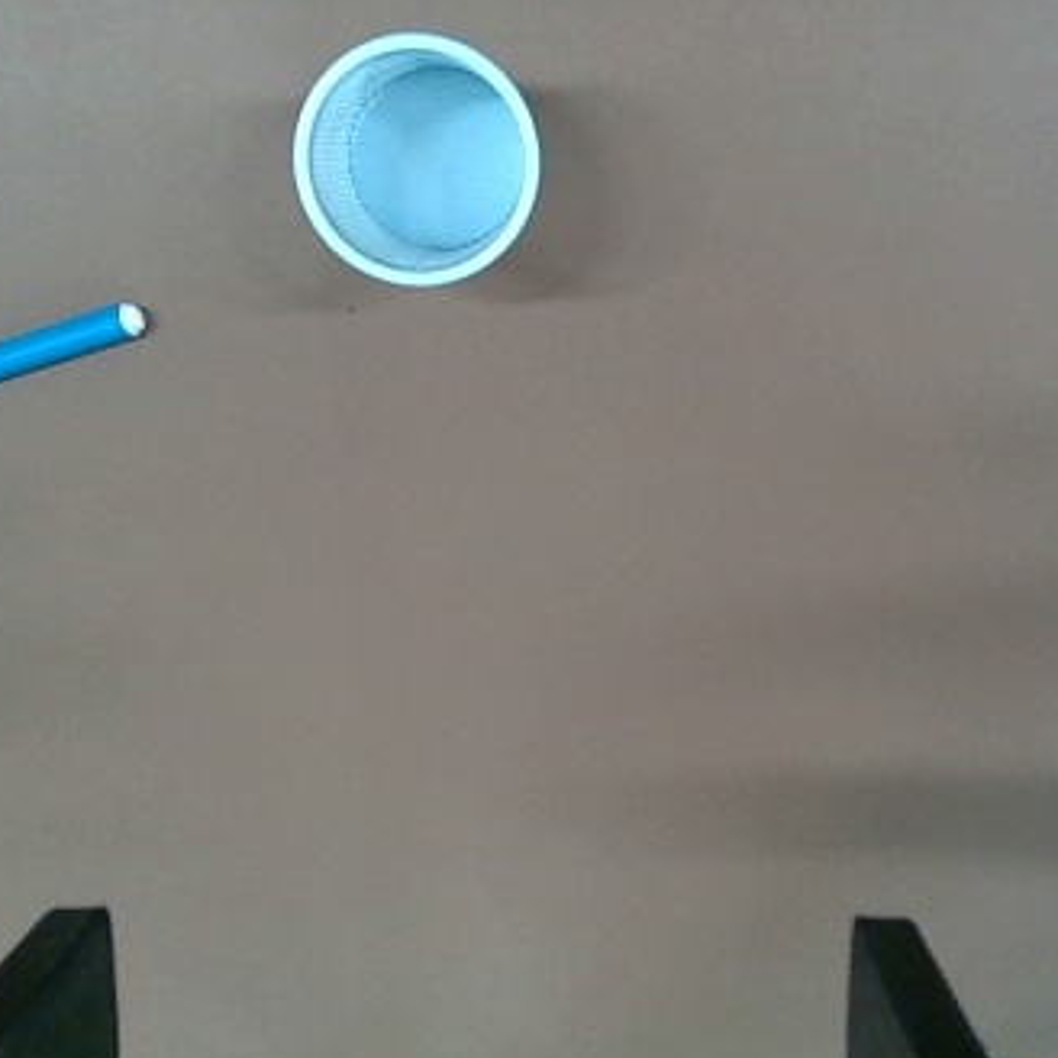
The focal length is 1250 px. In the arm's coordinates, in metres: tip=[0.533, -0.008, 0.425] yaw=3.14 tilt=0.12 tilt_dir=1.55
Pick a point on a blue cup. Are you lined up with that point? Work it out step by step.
Blue cup: pixel (417, 153)
Where the gripper would land: (546, 398)
Offset right in the picture ≈ -0.054 m
Offset up in the picture ≈ 0.111 m
Picture right, in the arm's axes = (cos(yaw), sin(yaw)) = (cos(3.14), sin(3.14)) = (-1.000, 0.002)
Picture up, in the arm's axes = (-sin(yaw), cos(yaw)) = (-0.002, -1.000)
Move = offset right · picture right + offset up · picture up = -0.054 · (-1.000, 0.002) + 0.111 · (-0.002, -1.000) = (0.054, -0.111) m
New position = tip + move = (0.533, -0.008) + (0.054, -0.111) = (0.587, -0.119) m
Length of the move = √(0.054² + (-0.111)²) = 0.123 m
Lined up (within 0.02 m)? 0.123 ≥ 0.02, so no
